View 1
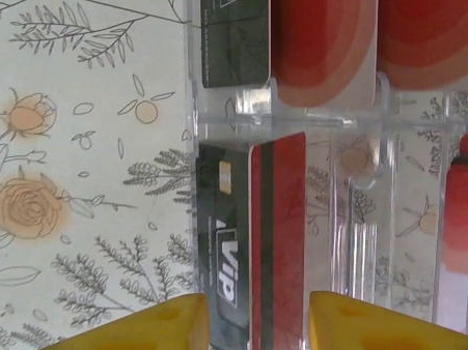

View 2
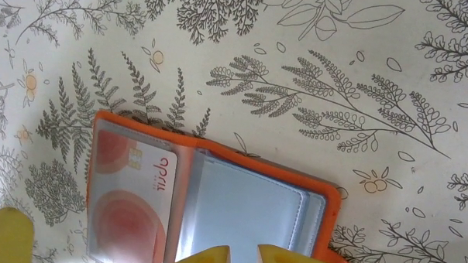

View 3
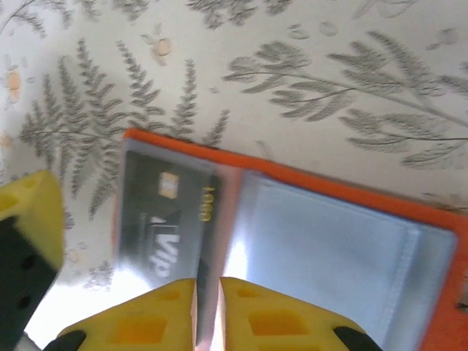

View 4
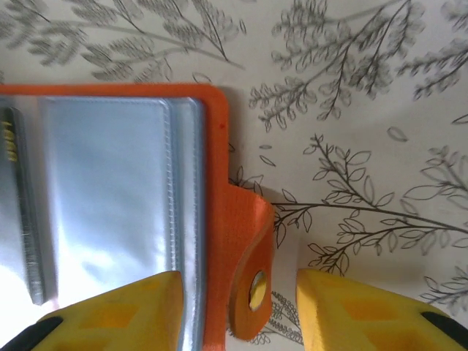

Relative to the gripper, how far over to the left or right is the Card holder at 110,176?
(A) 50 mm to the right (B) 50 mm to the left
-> B
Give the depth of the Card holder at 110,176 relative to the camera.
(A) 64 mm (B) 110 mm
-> B
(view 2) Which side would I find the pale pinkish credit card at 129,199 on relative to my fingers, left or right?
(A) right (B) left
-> B
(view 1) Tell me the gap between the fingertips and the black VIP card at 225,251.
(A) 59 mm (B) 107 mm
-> A
